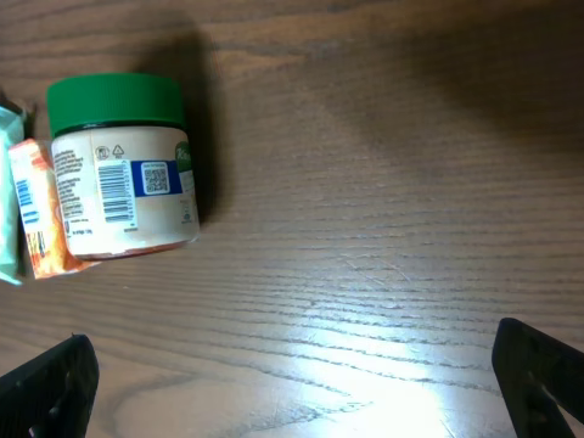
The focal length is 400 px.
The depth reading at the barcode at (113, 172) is 18 cm.
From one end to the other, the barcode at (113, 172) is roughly 3 cm.
